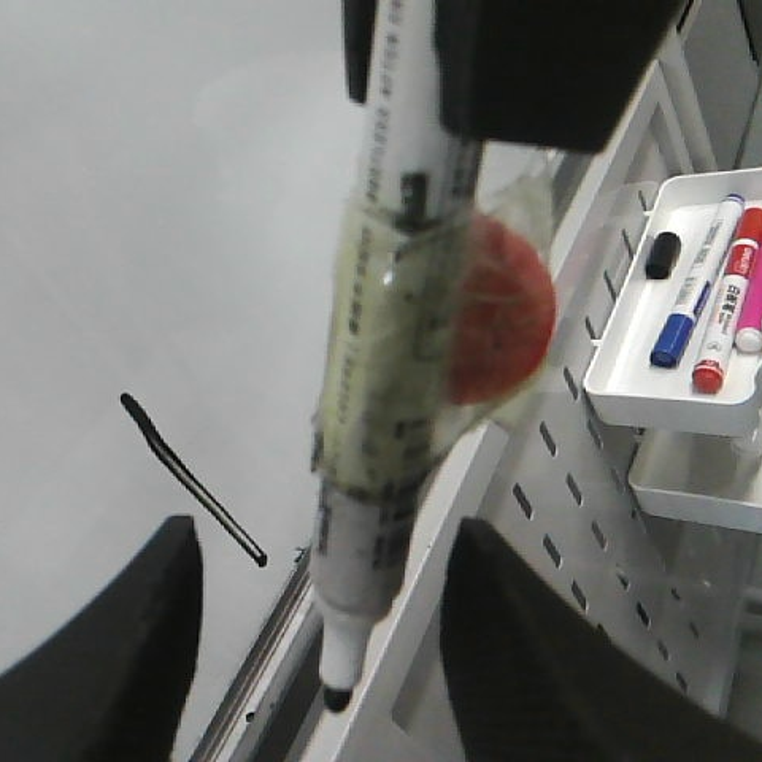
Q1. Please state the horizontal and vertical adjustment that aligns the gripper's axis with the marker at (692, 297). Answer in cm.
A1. 22.6 centimetres right, 6.5 centimetres down.

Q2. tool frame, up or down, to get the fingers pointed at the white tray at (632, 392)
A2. Down.

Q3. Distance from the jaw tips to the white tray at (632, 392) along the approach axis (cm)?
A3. 29.4 centimetres.

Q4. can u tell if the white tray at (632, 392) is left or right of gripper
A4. Right.

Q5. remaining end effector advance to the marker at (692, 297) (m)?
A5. 0.354 metres.

